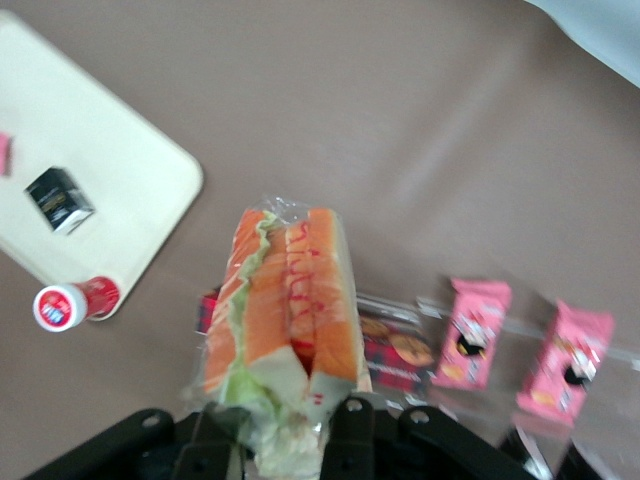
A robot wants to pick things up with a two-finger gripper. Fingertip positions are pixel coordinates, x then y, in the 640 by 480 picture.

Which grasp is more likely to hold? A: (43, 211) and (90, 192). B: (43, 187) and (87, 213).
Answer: A

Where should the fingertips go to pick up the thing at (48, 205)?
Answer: [[59, 234], [84, 181]]

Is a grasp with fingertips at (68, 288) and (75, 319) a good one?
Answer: No

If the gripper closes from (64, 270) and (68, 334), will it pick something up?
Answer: Yes

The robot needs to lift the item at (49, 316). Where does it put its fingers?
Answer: [[66, 274], [84, 331]]

